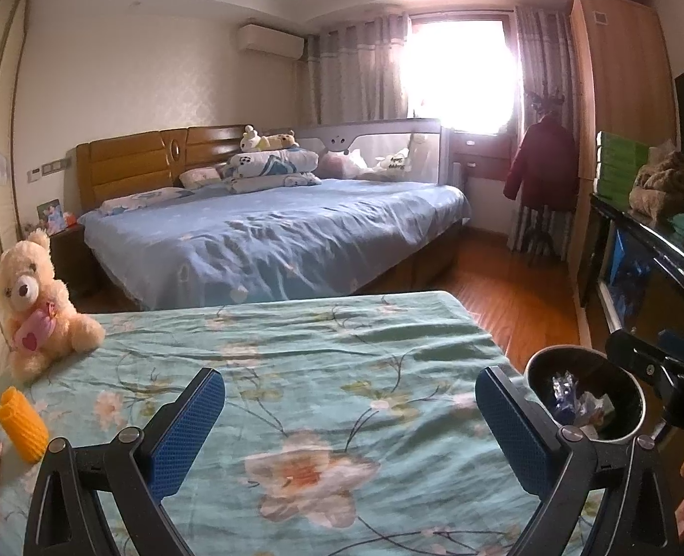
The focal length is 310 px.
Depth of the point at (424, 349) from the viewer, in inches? 14.6
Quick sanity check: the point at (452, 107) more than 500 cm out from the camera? No.
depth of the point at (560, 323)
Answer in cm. 122.9
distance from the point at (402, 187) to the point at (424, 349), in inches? 56.3
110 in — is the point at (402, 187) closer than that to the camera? Yes.
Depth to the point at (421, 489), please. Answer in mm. 197
